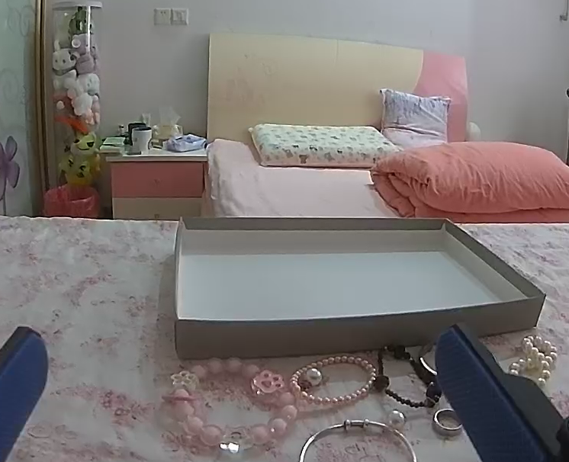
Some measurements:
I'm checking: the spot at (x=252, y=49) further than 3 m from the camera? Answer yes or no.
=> no
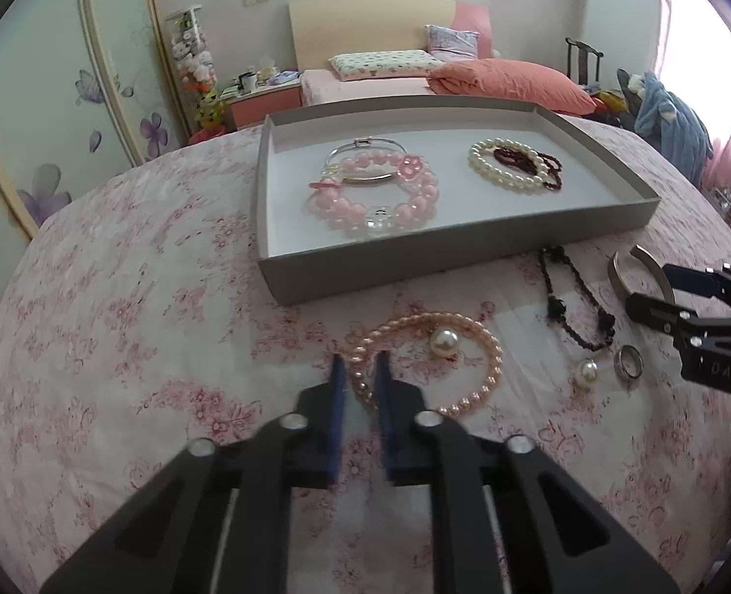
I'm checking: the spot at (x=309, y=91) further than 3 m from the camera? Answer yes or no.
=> no
